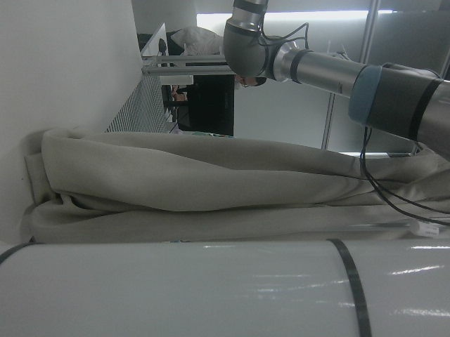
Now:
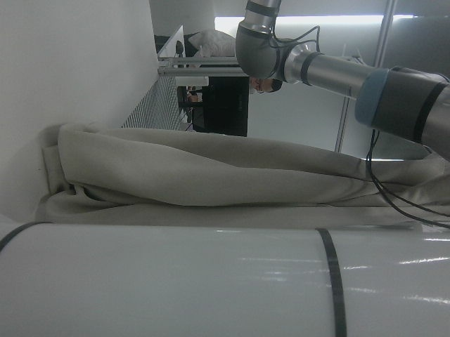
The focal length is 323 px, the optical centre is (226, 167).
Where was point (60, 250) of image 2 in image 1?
[54, 277]
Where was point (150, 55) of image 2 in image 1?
[134, 54]
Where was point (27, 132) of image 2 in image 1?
[8, 140]
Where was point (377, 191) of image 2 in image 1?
[372, 189]
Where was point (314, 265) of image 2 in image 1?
[333, 281]
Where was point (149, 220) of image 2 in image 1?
[142, 228]
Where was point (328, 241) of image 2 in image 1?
[344, 253]
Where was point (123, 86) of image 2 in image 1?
[107, 87]
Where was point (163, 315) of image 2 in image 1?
out of view
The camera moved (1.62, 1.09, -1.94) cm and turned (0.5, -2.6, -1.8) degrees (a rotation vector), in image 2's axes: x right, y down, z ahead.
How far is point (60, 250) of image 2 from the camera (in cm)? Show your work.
Match in image 1: (54, 277)
Lens distortion: small
Without the rotation = (54, 277) rotated by (-0.5, 2.6, 1.8) degrees = (69, 272)
Parallax in y = 272 − 250 = 22 px
Pixels from centre = 272 − 167 = 105 px
Depth = (focal length × move down − pixels from centre × move ahead) ÷ parallax = (323 × 1.09 − 105 × (-1.94)) ÷ 22 = (352.07 − (-203.7)) ÷ 22 = 555.77 ÷ 22 = 25.3 cm
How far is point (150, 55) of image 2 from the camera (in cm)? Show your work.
Match in image 1: (134, 54)
Lens distortion: small
Without the rotation = (134, 54) rotated by (-0.5, 2.6, 1.8) degrees = (153, 56)
Parallax in x = 153 − 150 = 3 px, too small to triangulate
Depth by eye ≈ 128.3 cm
